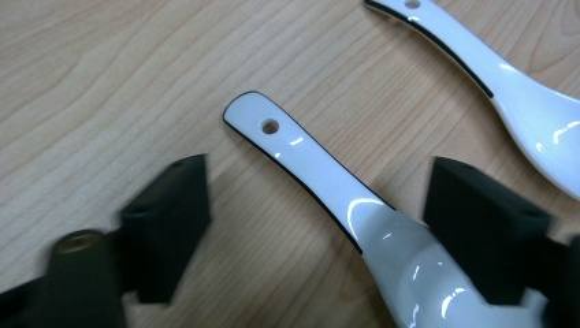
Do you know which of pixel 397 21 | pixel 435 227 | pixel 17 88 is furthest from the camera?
pixel 397 21

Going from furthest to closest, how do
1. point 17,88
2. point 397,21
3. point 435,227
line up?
1. point 397,21
2. point 17,88
3. point 435,227

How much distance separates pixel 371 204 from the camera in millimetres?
98

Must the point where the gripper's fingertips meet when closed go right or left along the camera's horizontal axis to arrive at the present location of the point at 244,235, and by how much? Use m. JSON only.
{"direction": "left", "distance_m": 0.026}

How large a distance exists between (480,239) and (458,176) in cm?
1.6

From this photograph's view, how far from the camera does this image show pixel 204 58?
11.9 cm

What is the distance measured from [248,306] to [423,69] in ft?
0.383

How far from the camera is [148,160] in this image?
106 mm

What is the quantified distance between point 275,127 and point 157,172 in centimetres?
4.5

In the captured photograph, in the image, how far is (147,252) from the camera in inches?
2.40

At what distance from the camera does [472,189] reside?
0.233 feet

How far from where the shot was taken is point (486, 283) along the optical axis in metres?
0.067

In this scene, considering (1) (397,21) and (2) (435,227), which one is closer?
(2) (435,227)

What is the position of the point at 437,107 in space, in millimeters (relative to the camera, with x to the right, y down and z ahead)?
(61, -23, 122)

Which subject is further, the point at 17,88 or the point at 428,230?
the point at 17,88

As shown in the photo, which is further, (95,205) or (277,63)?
(277,63)

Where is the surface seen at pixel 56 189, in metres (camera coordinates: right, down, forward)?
(-0.080, 0.009, 0.101)

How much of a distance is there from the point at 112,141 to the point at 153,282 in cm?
6.5

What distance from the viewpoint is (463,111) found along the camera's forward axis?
0.402 ft

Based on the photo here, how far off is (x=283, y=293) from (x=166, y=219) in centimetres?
5.3

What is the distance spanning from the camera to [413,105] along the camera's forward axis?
12.1cm

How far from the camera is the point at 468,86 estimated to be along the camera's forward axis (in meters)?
0.126

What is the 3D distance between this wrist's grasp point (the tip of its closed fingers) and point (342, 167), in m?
0.015

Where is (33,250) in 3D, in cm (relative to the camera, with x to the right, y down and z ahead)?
(-8.3, 2.8, 9.5)

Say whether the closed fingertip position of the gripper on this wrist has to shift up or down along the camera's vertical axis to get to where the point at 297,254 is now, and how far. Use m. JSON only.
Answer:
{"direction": "down", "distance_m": 0.025}

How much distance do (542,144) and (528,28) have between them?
0.064 m

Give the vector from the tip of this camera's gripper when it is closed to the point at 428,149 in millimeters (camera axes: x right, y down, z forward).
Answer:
(45, -12, 4)
